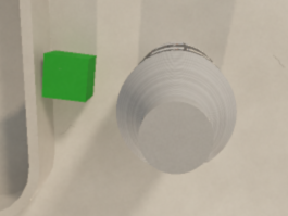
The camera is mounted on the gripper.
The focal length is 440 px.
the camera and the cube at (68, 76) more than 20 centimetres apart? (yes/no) Yes.
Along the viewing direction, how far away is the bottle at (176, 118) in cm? Approx. 17.2 centimetres.
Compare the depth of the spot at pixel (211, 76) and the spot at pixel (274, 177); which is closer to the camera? The spot at pixel (211, 76).
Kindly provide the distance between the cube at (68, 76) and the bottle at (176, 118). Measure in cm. Approx. 14.8 centimetres.
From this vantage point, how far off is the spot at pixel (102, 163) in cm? Approx. 34.5 centimetres.
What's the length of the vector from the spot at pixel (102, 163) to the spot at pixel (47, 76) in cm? Approx. 8.2 centimetres.
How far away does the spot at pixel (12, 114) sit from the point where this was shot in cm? Approx. 34.0 centimetres.
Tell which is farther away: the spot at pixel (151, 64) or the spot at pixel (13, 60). The spot at pixel (13, 60).
